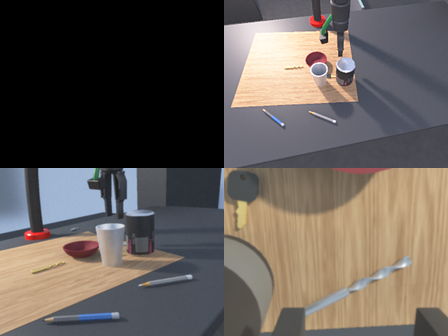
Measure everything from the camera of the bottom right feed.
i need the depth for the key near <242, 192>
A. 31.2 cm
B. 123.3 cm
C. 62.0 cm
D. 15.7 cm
D

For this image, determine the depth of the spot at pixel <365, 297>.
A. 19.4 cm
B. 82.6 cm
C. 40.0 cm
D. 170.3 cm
A

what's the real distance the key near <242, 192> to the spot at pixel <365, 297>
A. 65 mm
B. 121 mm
B

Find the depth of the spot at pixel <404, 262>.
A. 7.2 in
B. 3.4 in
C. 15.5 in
A

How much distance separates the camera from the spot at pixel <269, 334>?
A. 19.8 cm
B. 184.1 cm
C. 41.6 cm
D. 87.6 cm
A

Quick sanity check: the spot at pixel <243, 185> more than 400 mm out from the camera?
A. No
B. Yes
A

